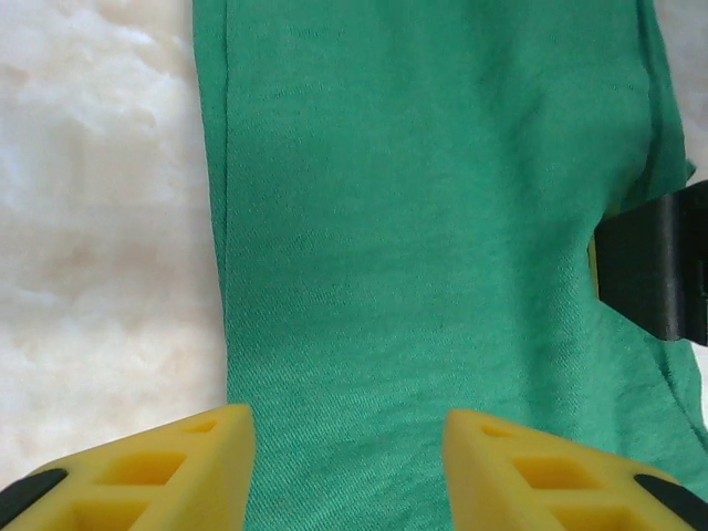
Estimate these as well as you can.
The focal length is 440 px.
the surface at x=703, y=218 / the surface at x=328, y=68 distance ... 16.5 cm.
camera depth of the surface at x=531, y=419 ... 21.3 cm.
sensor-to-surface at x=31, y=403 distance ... 17.7 cm.
